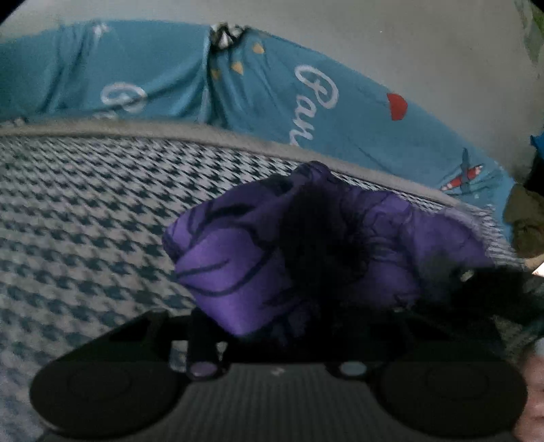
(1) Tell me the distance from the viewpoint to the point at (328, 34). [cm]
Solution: 36.3 cm
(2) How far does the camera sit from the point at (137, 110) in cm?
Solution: 29.4 cm
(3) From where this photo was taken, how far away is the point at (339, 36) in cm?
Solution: 36.7 cm
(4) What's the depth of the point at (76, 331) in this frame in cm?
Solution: 12.7 cm
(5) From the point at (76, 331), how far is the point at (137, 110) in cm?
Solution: 30.5 cm
